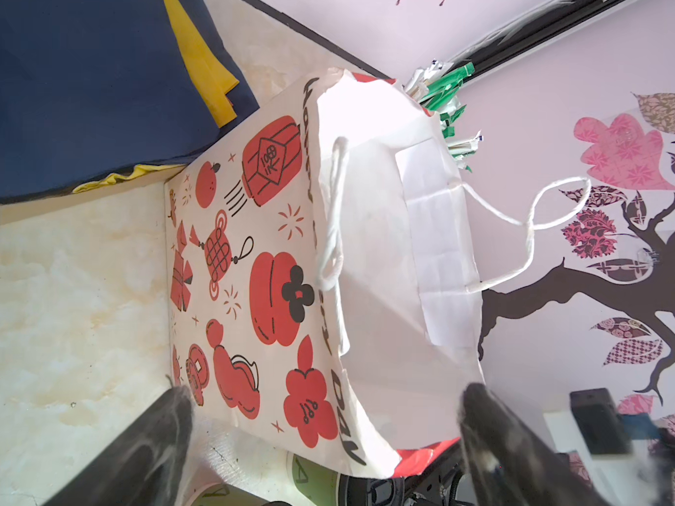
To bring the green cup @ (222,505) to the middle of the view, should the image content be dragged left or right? right
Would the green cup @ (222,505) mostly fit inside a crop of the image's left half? yes
